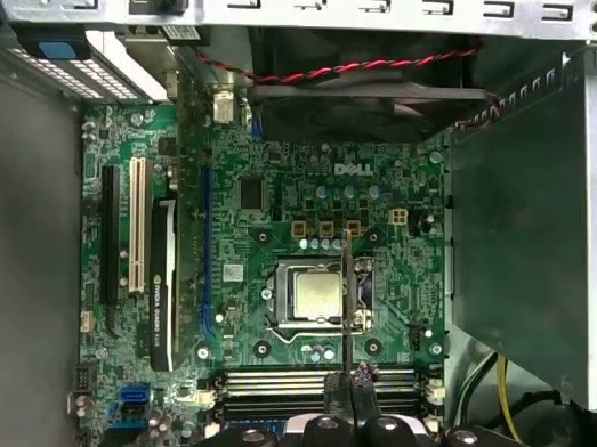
depth from camera for point (146,263)
Roughly is fine. Answer: Looks like 294mm.
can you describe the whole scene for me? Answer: an opened computer case is seen from above, with a green motherboard filling the middle and metal panels on either side. a graphics card and expansion slots sit to the left, the processor is near the center with no cooler on it, and memory slots run along the bottom. a dark gripper pokes up from the bottom edge, and a twisted red and black wire runs across the top.
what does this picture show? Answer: it's a look down into an open desktop computer case, with a gripper reaching in from the bottom edge.
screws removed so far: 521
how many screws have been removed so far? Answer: 521 screws
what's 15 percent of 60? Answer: 9
hey which is further back, point (580,357) or point (505,165) Answer: I think point (505,165).
Camera distance of the point at (527,255)? Roughly is fine. Answer: The depth is 212mm.
How far is the processor socket at (313,292) from where the picture was taken? Roughly is fine. Answer: Somewhere near 302mm.
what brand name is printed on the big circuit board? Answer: dell
